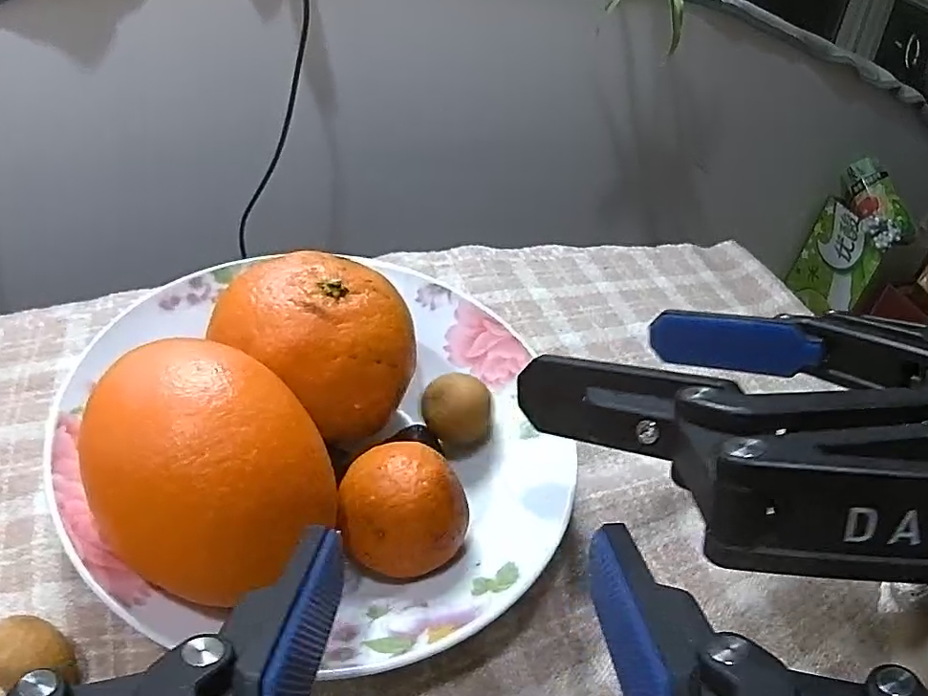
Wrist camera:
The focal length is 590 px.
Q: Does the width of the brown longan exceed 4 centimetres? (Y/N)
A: N
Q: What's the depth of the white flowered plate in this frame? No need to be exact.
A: around 18 centimetres
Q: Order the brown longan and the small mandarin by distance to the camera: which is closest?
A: the small mandarin
